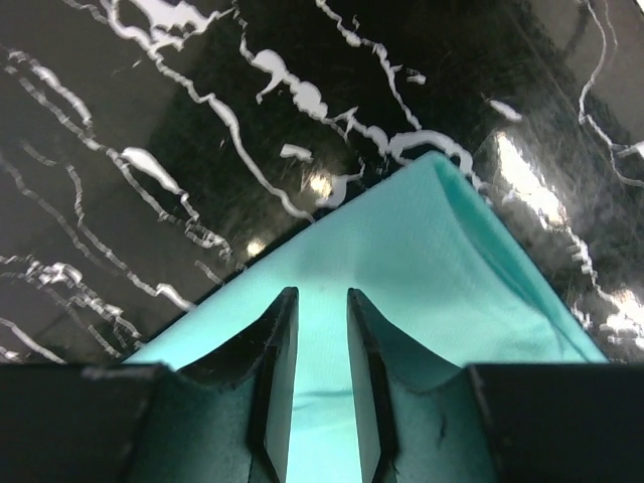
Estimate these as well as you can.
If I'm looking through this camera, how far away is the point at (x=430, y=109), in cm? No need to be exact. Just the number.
12

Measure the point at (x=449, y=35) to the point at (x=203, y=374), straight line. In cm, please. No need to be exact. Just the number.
11

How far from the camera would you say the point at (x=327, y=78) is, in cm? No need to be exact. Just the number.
12

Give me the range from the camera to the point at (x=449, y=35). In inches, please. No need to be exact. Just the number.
4

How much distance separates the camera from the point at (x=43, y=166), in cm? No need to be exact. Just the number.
17

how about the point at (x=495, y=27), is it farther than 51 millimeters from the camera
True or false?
true

